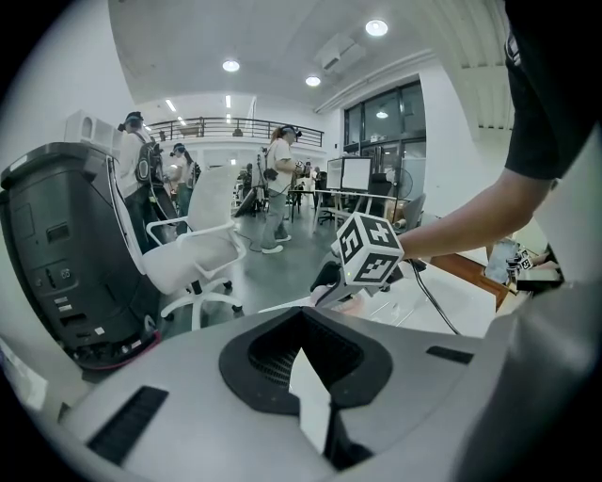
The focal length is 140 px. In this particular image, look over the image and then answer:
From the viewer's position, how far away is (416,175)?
3.150 m

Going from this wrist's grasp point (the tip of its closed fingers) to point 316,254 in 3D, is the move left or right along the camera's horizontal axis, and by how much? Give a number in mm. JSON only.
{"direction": "right", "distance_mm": 209}

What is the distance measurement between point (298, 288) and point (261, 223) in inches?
87.02

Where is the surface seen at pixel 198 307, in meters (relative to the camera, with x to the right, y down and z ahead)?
(-0.594, 0.403, 0.678)

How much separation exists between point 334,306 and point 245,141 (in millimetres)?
6071

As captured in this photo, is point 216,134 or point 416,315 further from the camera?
point 216,134

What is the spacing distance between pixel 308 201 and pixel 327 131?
3.636 meters

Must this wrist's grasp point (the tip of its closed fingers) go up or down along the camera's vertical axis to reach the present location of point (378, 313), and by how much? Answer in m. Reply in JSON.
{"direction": "down", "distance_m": 0.151}

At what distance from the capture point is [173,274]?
0.447m

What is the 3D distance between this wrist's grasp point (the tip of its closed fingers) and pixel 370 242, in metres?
0.100

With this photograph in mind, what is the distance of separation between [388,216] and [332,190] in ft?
6.889

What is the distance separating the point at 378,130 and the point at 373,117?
630 mm

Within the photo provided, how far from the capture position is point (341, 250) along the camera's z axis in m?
0.209

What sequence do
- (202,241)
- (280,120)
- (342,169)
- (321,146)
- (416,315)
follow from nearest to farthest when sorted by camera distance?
1. (416,315)
2. (202,241)
3. (342,169)
4. (280,120)
5. (321,146)

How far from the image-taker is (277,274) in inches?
51.75

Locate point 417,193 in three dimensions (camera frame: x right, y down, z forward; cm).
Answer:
(334.1, -128.7, 321.6)

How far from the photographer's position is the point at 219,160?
178.15 inches

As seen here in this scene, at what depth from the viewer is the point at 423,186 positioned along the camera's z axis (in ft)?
9.292

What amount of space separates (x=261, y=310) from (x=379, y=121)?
6177 mm

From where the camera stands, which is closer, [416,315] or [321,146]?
[416,315]

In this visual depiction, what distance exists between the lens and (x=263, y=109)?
4.426 metres

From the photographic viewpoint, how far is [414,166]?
314.4 centimetres

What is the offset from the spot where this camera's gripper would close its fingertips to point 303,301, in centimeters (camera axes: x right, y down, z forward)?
(0.3, 10.4, 22.6)

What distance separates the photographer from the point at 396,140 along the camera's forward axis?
3.351m

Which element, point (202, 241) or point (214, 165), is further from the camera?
point (214, 165)

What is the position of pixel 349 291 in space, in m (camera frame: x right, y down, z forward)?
(0.081, 0.085, 0.213)

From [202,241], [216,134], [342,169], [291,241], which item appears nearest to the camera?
[202,241]
